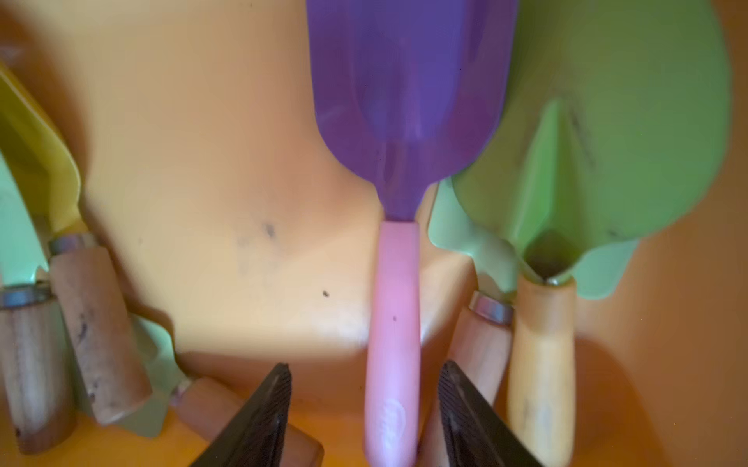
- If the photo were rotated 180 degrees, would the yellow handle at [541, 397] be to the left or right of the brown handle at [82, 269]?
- left
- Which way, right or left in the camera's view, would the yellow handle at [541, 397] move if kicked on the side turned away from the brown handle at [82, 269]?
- left
